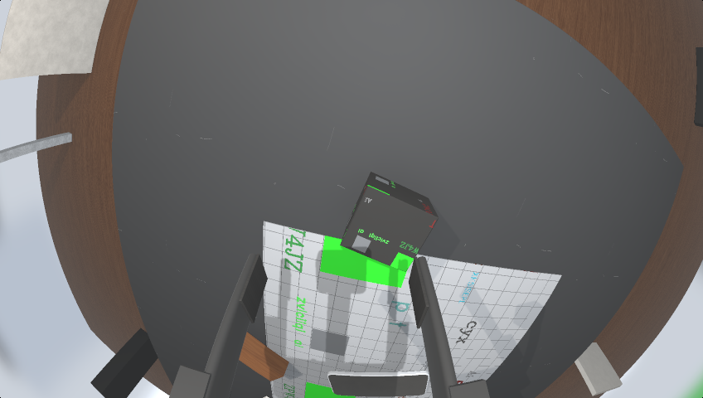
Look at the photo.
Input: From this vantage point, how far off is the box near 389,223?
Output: 0.190 m
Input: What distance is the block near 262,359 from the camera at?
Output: 0.310 m
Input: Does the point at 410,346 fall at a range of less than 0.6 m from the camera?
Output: Yes
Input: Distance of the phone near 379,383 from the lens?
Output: 0.322 m
